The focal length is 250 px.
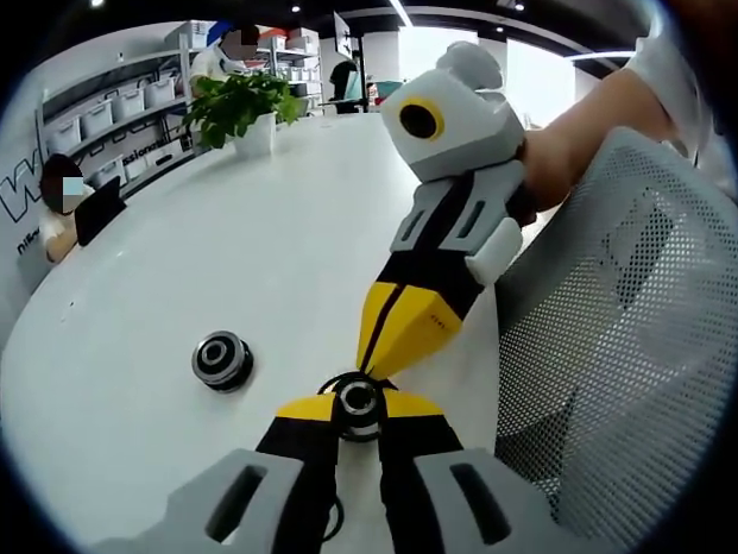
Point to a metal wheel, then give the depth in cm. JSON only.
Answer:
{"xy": [360, 397], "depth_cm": 12.4}

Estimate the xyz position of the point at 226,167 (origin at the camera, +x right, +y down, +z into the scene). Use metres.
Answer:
(-0.417, -0.323, 0.601)

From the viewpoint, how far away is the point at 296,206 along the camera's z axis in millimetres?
339

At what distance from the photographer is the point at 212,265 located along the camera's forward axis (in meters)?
0.244

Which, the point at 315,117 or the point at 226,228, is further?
the point at 315,117

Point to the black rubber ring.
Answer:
[338, 386]

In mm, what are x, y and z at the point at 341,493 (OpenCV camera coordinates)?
(-14, 115, 96)

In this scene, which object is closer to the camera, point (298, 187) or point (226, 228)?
point (226, 228)

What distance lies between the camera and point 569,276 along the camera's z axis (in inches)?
5.84

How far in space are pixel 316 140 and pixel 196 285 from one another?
680 millimetres

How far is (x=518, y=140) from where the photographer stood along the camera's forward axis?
0.368 ft

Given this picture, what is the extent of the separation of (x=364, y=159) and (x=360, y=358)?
1.577ft

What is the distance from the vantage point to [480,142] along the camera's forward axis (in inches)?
4.28

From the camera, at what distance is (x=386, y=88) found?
251.2 cm

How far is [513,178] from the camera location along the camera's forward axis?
0.340ft

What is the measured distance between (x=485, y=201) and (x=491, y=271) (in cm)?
3.6

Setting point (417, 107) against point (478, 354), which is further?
point (478, 354)

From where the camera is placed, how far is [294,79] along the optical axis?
2798 mm

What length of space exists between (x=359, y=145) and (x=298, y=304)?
22.31 inches
